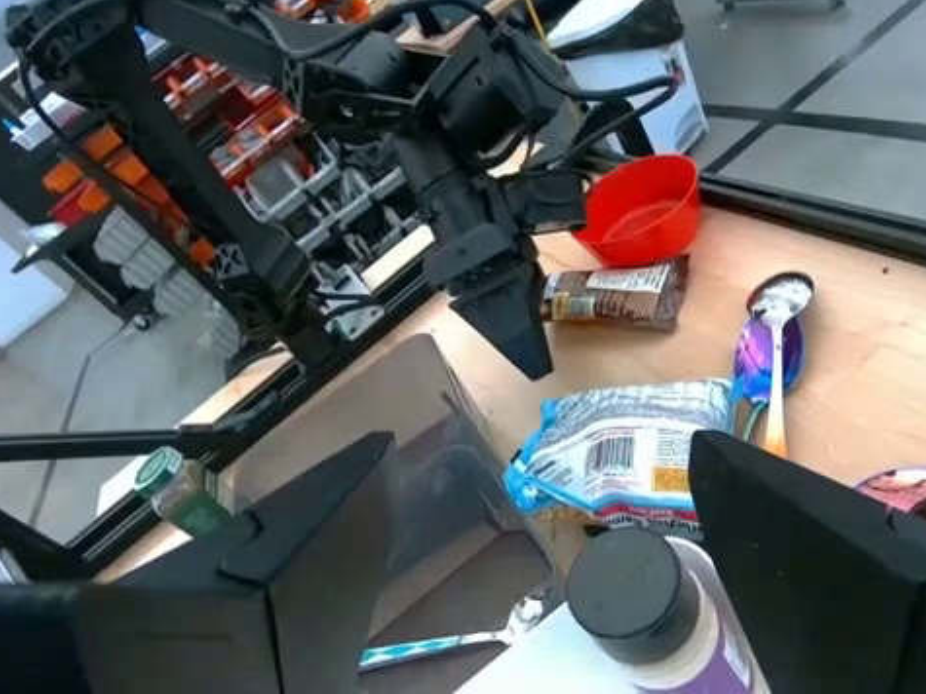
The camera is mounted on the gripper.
Q1. Counting the spoon at (x=778, y=301) and the packet at (x=601, y=466), how many lie further right in the image than the packet at (x=601, y=466): one or none?
A1. one

Q2. Which side edge of the image does the packet at (x=601, y=466) manage to be nearer to than the spoon at (x=778, y=301), right or left?
A2. left

Q3. In pixel coordinates with the origin at the top-left and y increasing downward, which has the smaller y value: the spoon at (x=778, y=301) or the packet at (x=601, y=466)?
A3. the spoon

Q4. Sorting by position in the frame with the lowest in the image listed first, which of the packet at (x=601, y=466) or the spoon at (x=778, y=301) comes first?
A4. the packet

